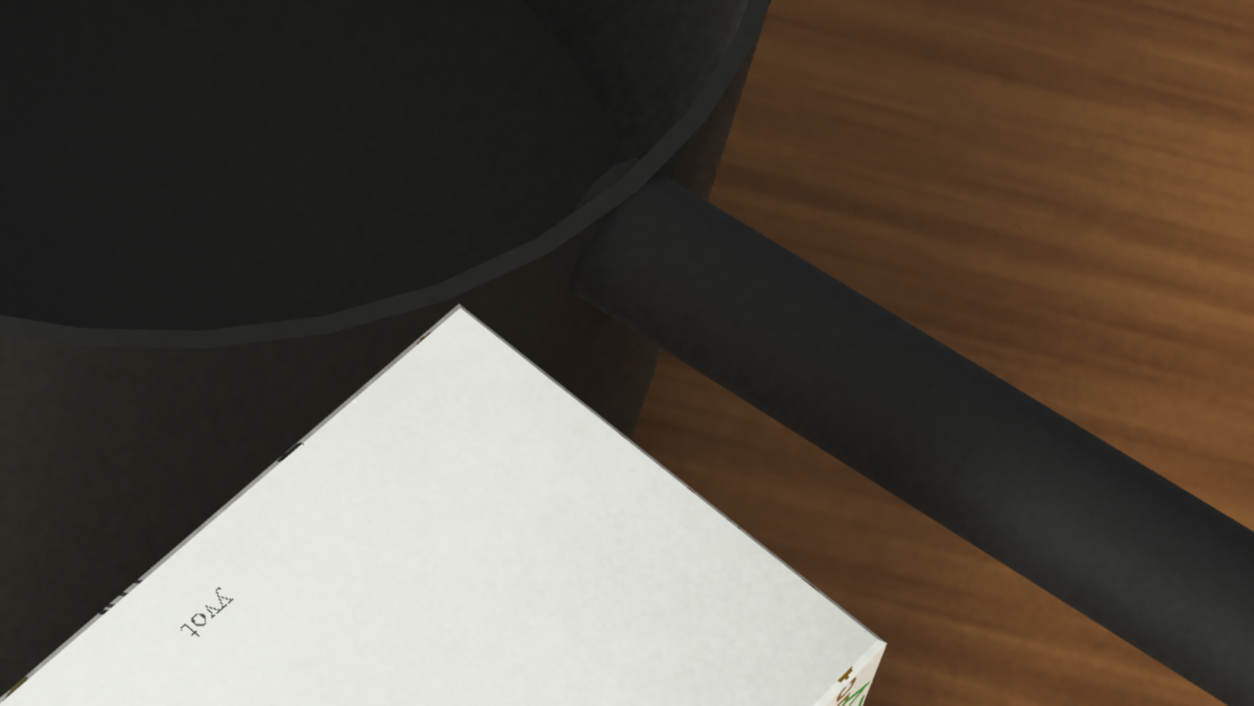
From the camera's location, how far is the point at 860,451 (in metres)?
0.526

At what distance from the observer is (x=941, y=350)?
0.527 m

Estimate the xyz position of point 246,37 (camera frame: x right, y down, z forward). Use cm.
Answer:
(-6.9, -5.8, 69.3)

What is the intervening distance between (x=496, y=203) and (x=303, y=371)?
0.505ft

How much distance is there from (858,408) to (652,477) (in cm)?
12.0

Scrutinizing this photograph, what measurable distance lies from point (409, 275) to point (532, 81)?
51mm

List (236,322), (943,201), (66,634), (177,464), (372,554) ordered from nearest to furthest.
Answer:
1. (372,554)
2. (177,464)
3. (66,634)
4. (236,322)
5. (943,201)

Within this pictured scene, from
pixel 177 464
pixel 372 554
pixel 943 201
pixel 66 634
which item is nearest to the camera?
pixel 372 554

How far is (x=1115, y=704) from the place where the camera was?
64.4cm

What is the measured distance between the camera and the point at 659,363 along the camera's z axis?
2.199 ft

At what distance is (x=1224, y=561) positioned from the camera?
50.1 centimetres

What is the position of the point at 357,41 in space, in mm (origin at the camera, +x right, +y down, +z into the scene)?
(-49, -57, 697)

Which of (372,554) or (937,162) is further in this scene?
(937,162)

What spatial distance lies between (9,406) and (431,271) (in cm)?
14.9

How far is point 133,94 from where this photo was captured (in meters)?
0.682

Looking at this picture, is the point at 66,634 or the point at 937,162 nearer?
the point at 66,634

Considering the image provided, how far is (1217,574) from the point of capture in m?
0.500

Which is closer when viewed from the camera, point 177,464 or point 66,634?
point 177,464

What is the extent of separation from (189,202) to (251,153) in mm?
16

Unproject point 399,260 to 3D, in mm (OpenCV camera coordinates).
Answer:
(-40, -16, 670)

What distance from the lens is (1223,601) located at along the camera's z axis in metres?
0.498

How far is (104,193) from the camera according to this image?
66.9 centimetres

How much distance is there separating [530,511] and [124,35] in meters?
0.307
